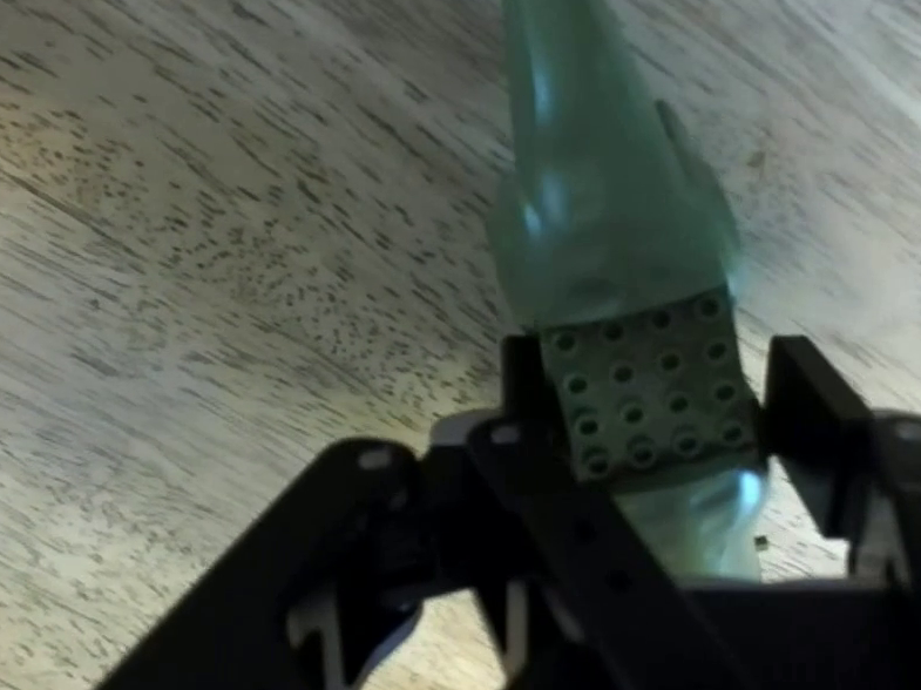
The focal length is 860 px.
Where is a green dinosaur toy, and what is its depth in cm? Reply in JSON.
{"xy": [608, 223], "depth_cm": 13.6}
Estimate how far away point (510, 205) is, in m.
0.147
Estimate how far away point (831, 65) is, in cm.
17.8
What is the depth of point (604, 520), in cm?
9.7
